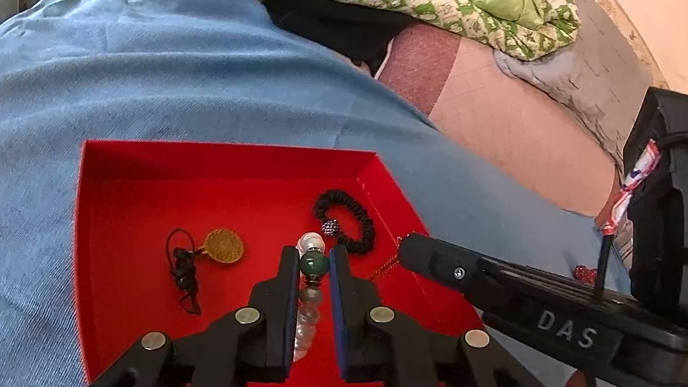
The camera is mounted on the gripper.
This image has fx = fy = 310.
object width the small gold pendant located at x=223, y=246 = 25 millimeters
